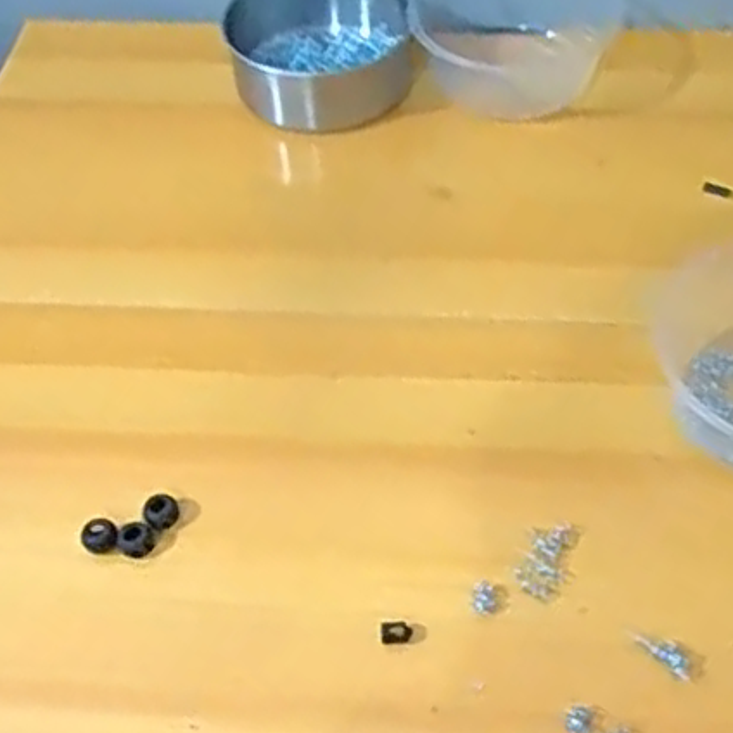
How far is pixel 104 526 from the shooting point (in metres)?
0.504

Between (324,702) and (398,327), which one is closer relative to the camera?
(324,702)

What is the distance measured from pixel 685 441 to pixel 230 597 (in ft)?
0.778

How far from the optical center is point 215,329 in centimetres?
58.8

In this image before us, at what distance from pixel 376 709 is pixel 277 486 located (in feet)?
0.426

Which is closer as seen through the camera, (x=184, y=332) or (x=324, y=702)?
(x=324, y=702)

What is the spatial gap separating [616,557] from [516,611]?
0.056 meters

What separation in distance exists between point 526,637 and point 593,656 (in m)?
0.031

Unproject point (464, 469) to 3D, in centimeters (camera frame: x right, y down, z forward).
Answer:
(5.0, 5.2, 52.6)

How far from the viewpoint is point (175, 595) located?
500mm

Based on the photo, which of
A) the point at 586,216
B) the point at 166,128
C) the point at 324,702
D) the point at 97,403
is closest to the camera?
the point at 324,702

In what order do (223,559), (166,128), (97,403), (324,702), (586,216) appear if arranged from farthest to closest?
(166,128), (586,216), (97,403), (223,559), (324,702)

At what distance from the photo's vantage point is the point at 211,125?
731 mm

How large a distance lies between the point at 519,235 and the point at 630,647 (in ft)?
0.929

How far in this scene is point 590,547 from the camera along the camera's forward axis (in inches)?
19.43

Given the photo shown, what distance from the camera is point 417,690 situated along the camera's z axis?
1.486 ft

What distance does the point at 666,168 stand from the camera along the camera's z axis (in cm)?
65.3

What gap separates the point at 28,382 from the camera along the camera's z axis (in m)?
0.569

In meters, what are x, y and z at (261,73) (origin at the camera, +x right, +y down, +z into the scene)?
(-0.070, -0.196, 0.708)

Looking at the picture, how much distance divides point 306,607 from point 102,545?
10.4 cm

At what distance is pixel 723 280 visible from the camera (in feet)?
1.893

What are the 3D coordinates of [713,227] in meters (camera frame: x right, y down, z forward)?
(0.211, -0.084, 0.632)
